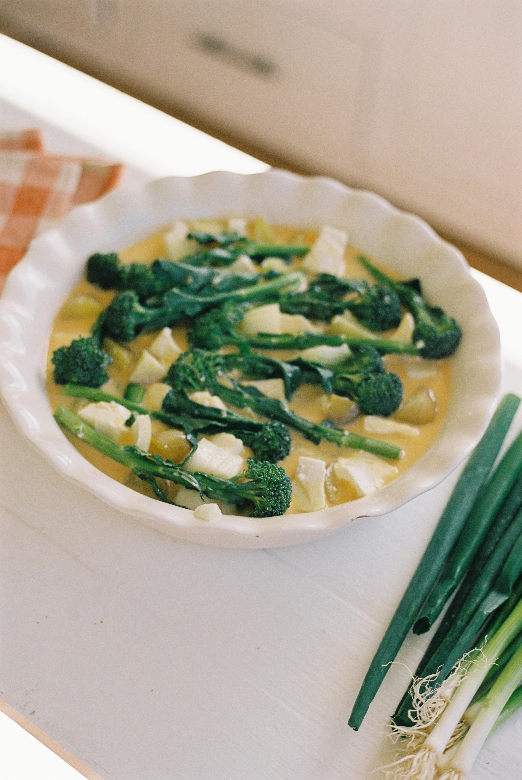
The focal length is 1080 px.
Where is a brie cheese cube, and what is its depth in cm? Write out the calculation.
Location: (363, 472)
Edges: (332, 468), (395, 475)
Apparent size = √((395 - 332)² + (475 - 468)²) = 63 px
Physical size ≈ 3.7 cm
Distance from the camera = focal length × physical size / apparent size = 1080 × 3.7 / 63 = 63.4 cm
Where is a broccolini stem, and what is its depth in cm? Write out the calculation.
Location: (301, 422)
Edges: (212, 386), (398, 456)
Apparent size = √((398 - 212)² + (456 - 386)²) = 199 px
Physical size ≈ 12.0 cm
Distance from the camera = focal length × physical size / apparent size = 1080 × 12.0 / 199 = 65.1 cm
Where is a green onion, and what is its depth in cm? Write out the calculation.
Location: (435, 553)
Edges: (351, 726), (513, 396)
Apparent size = √((513 - 351)² + (726 - 396)²) = 368 px
Physical size ≈ 20.9 cm
Distance from the camera = focal length × physical size / apparent size = 1080 × 20.9 / 368 = 61.3 cm
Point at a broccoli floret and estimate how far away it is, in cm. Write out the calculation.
Location: (153, 467)
Edges: (57, 420), (289, 502)
Apparent size = √((289 - 57)² + (502 - 420)²) = 246 px
Physical size ≈ 13.8 cm
Distance from the camera = focal length × physical size / apparent size = 1080 × 13.8 / 246 = 60.6 cm
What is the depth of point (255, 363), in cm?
68.9
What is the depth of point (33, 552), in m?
0.619
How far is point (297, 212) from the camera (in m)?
0.796
